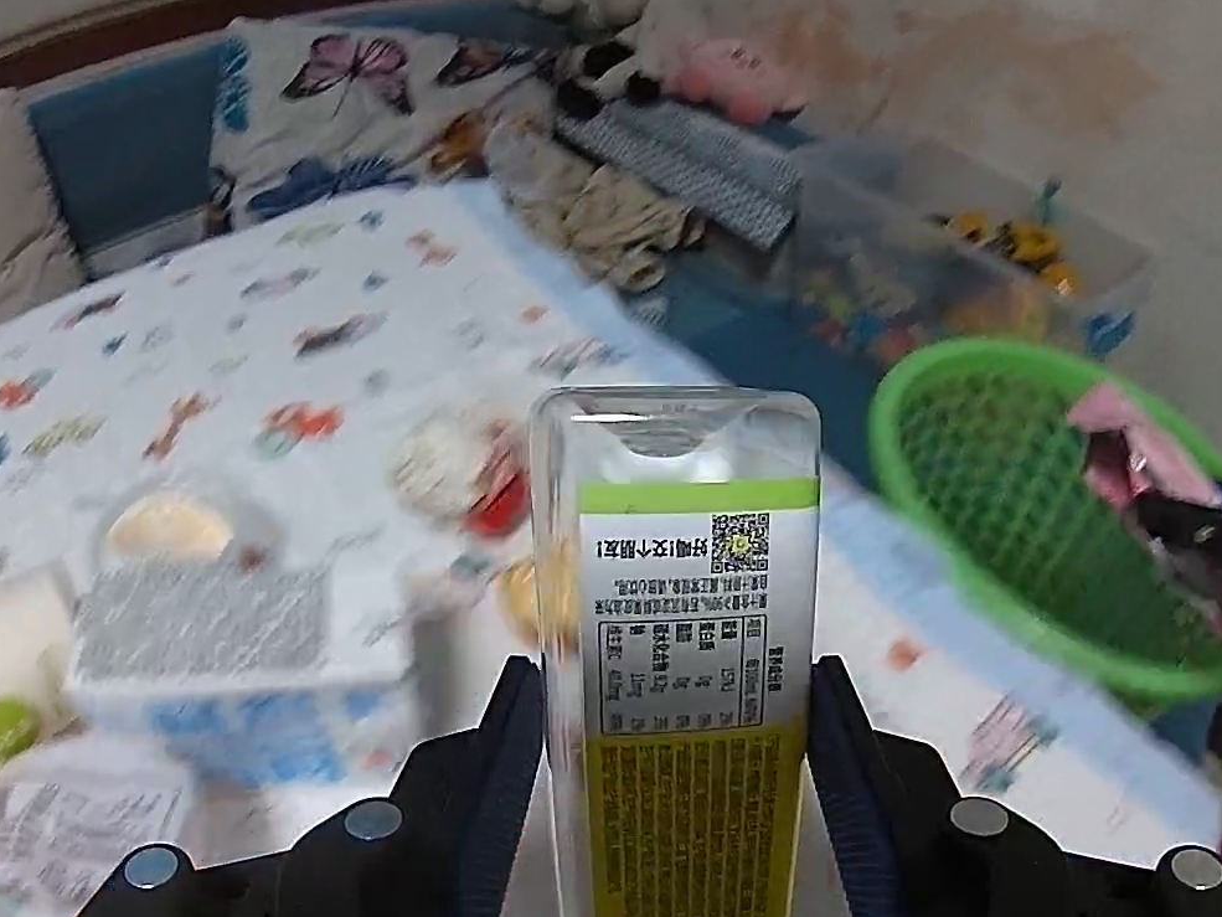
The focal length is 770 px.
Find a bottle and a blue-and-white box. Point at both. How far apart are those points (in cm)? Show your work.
Bottle: at (682, 706), depth ≈ 10.9 cm
Blue-and-white box: at (236, 670), depth ≈ 17.8 cm
Difference across the image ≈ 11.9 cm
Depth difference = 17.8 − 10.9 = 6.9 cm
Straight-line distance = √(difference across the image² + depth difference²) = √(11.9² + 6.9²) = 13.8 cm
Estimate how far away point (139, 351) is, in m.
0.383
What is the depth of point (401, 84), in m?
1.053
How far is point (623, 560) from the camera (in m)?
0.106
